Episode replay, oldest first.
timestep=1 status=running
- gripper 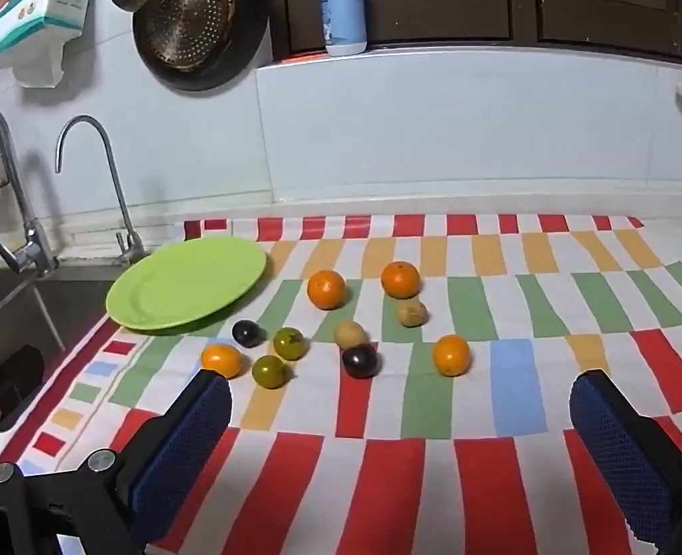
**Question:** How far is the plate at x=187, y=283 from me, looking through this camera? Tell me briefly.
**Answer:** About 51.1 centimetres from the camera.

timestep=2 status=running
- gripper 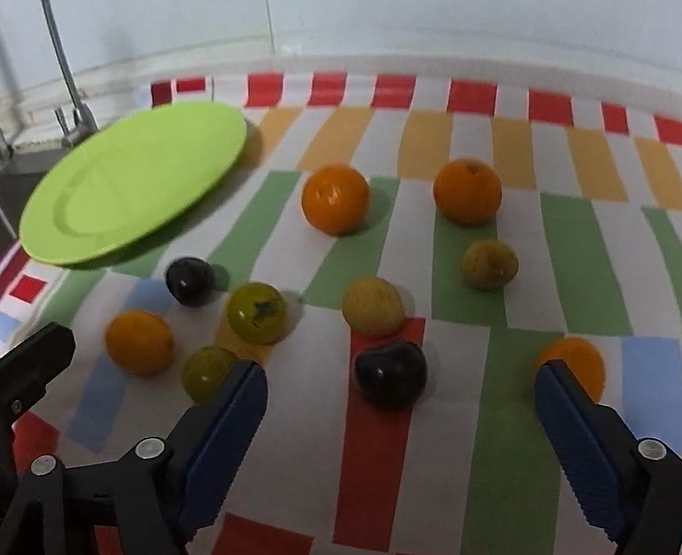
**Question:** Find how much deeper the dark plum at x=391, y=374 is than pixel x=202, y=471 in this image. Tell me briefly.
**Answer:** About 8.2 centimetres.

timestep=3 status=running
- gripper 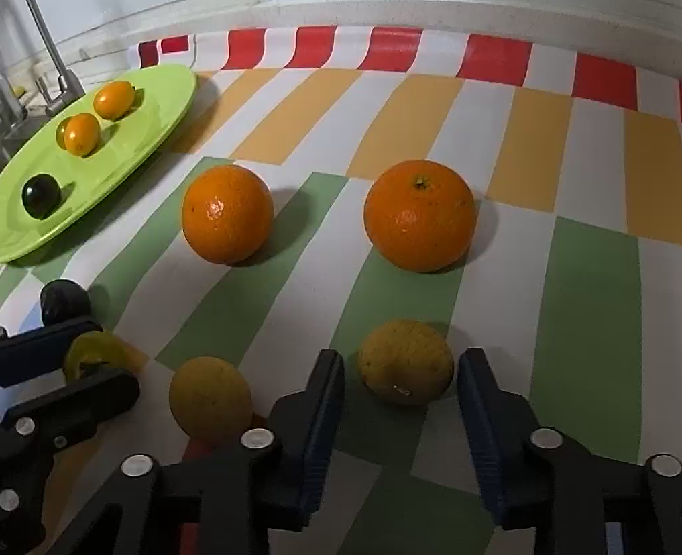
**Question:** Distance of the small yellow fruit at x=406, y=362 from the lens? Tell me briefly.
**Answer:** Its depth is about 10.9 centimetres.

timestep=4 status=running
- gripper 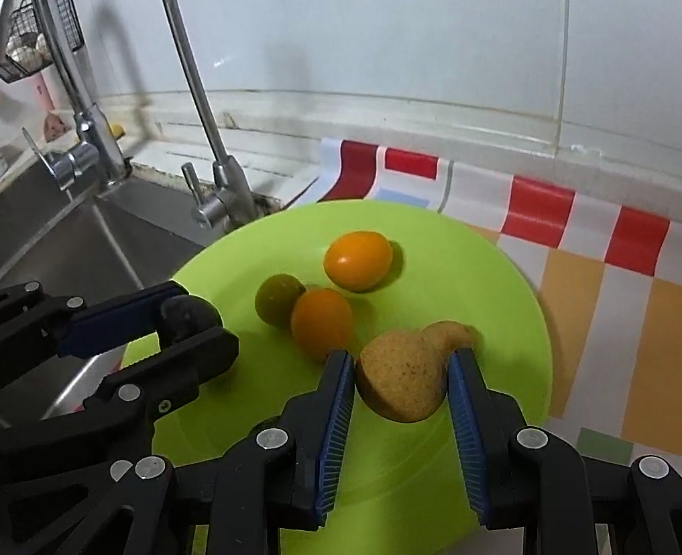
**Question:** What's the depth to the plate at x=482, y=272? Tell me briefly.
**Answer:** The camera is 20.5 centimetres from the plate at x=482, y=272.

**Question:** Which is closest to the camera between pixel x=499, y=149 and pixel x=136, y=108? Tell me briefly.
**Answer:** That would be pixel x=499, y=149.

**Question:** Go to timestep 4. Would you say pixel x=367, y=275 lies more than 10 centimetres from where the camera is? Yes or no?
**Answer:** yes

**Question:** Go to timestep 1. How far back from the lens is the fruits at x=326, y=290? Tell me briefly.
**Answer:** The depth is 41.8 centimetres.

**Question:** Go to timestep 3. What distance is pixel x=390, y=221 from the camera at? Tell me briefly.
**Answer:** Its depth is about 13.8 centimetres.

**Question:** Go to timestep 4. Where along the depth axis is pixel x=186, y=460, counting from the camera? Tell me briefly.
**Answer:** About 17.0 centimetres.

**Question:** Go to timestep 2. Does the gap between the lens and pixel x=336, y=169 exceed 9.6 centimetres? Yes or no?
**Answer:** yes

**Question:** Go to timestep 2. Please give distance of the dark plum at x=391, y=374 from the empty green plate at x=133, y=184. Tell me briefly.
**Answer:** They're about 27.1 centimetres apart.

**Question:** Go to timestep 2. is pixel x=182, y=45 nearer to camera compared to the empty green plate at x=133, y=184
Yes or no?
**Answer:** no

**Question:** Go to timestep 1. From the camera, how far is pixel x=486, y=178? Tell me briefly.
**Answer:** Around 55.0 centimetres.

